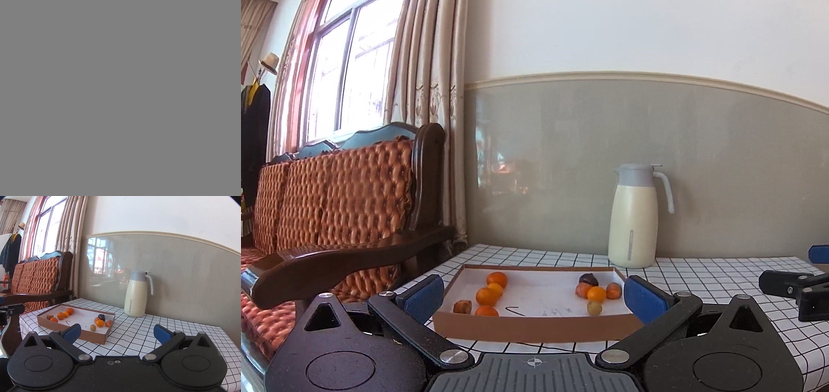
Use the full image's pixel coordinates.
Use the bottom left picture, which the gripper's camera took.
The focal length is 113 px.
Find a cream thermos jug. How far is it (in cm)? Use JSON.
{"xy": [136, 300], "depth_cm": 64.3}
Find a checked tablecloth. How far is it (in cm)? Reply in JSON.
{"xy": [150, 331], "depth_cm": 50.6}
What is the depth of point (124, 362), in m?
0.05
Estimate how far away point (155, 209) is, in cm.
62.1
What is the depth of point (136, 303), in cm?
64.5
